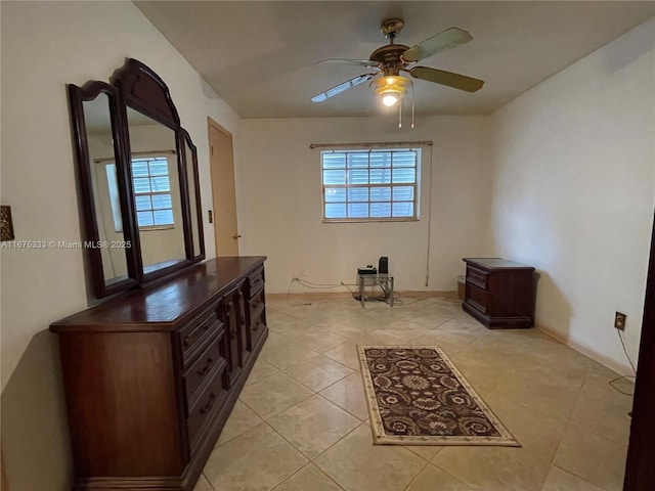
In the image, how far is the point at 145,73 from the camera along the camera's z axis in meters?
1.84

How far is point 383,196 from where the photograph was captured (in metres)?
4.23

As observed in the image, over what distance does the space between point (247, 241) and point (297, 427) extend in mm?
2790

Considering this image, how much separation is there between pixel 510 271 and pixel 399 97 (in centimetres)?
211

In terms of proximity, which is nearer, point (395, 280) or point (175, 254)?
point (175, 254)

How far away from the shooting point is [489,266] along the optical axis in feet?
10.5

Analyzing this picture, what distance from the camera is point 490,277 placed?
10.4 ft

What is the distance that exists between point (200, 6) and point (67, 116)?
1.03 m

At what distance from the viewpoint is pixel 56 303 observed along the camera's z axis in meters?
1.24

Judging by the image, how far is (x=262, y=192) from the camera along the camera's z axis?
13.6 feet

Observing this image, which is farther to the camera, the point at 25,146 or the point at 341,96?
the point at 341,96

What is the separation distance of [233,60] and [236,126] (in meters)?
1.40

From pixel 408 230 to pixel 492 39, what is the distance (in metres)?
2.39

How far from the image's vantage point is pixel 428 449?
5.15 ft

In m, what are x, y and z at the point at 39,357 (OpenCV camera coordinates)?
(-1.10, 0.43, 1.17)

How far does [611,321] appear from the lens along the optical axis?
7.61 ft

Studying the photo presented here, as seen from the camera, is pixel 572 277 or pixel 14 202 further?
pixel 572 277

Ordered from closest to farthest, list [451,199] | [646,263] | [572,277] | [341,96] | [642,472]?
[642,472] < [646,263] < [572,277] < [341,96] < [451,199]

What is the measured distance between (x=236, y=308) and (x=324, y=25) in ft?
6.38

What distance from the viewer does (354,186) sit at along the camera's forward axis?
13.8 ft

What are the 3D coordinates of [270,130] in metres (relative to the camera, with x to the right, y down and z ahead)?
(-0.75, -1.52, 4.03)

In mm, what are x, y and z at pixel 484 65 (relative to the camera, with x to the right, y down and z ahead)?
(1337, -1529, 2605)

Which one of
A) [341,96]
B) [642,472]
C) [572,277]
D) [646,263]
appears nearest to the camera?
[642,472]
